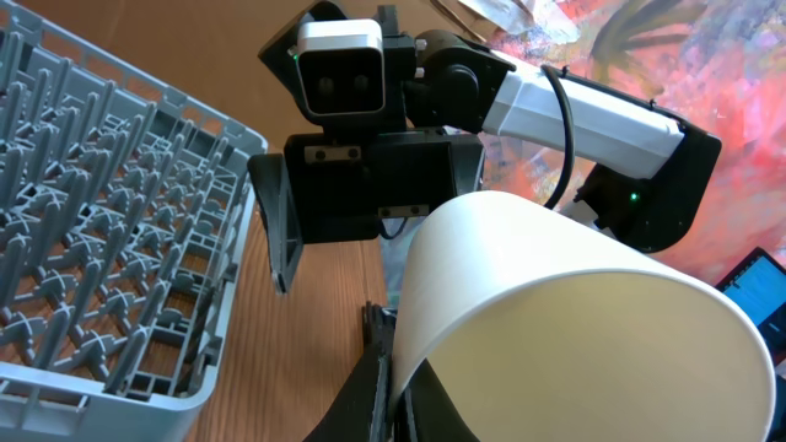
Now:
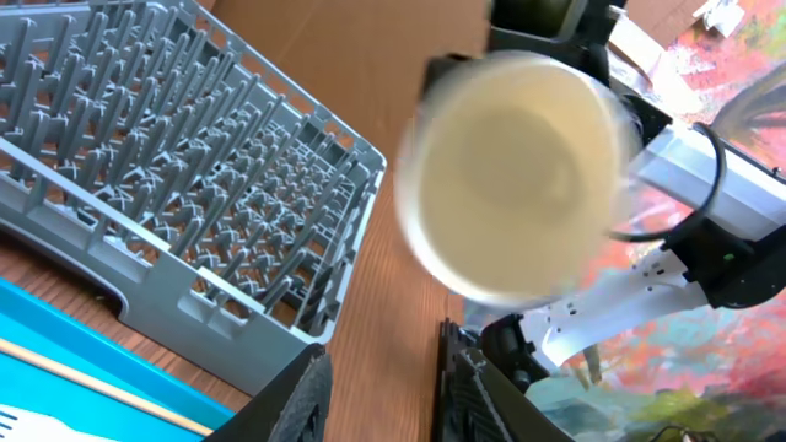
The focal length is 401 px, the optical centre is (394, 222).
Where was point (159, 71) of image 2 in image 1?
out of view
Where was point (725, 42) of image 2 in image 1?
out of view
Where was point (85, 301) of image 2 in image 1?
out of view
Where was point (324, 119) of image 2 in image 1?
[179, 104]
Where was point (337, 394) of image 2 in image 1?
[249, 435]
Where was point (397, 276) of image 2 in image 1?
[304, 270]
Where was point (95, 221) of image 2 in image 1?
out of view
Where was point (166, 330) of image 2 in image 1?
out of view
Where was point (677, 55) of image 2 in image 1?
out of view
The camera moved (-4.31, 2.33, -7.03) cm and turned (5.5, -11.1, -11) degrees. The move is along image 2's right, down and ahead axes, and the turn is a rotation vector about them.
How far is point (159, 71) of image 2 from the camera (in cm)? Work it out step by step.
In image 1: out of view, so can't triangulate
Depth ≈ 61.3 cm
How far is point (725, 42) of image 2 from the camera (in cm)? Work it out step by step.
In image 1: out of view, so can't triangulate
Depth ≈ 82.5 cm
